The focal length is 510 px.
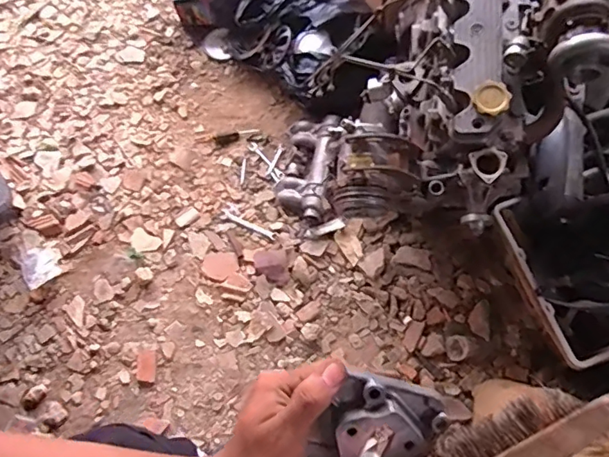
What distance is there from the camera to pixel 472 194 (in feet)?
3.78

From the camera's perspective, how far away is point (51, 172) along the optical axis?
1604mm

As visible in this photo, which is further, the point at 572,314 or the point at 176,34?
the point at 176,34

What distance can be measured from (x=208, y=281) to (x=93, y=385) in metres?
0.42

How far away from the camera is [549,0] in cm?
105.7

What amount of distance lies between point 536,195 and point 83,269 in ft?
4.22

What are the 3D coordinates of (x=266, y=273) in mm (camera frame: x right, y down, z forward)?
(-115, 136, 1523)

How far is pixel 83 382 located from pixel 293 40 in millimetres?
1228

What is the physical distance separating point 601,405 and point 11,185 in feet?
5.46

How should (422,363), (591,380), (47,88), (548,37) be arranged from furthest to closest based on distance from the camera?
1. (47,88)
2. (422,363)
3. (591,380)
4. (548,37)

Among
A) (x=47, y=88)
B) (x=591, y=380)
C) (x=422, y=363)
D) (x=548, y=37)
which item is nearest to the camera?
(x=548, y=37)

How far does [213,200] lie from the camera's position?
1612 mm

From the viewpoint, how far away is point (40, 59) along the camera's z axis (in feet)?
5.75

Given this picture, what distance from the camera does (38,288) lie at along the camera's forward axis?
1463 millimetres

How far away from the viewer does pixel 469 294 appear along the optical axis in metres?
1.51

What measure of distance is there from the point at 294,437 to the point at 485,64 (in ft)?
3.18

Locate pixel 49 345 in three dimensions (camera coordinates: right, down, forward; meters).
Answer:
(-0.719, 0.331, 1.429)

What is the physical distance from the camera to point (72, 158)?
1.64 m

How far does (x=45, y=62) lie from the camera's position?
1754 millimetres

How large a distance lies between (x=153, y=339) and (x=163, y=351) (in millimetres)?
50

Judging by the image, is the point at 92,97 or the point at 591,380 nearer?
the point at 591,380

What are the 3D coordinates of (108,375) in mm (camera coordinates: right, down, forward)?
(-545, 408, 1408)
